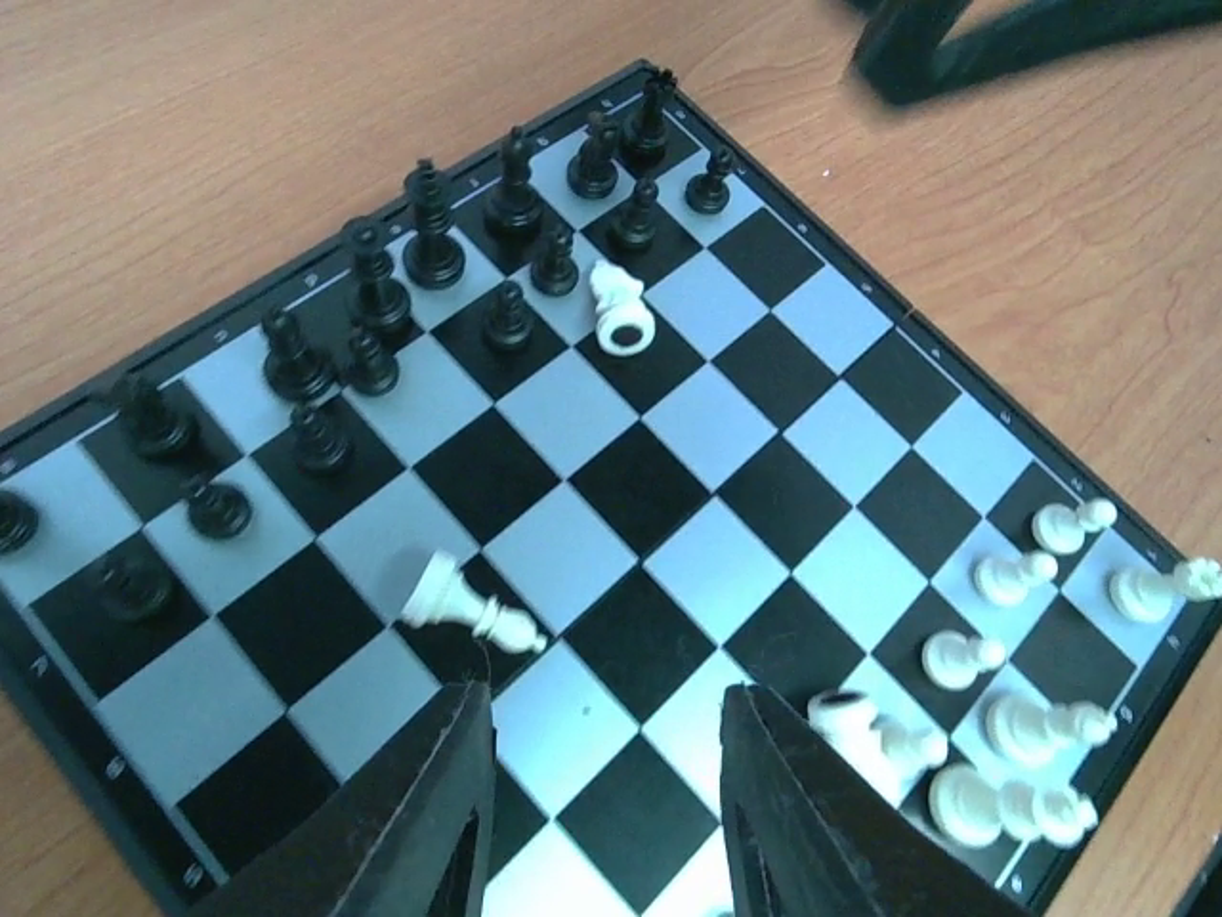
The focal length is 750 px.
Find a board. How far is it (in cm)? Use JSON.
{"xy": [760, 497], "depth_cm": 22.7}
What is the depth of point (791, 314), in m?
0.254
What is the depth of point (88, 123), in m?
0.256
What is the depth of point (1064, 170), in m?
0.325
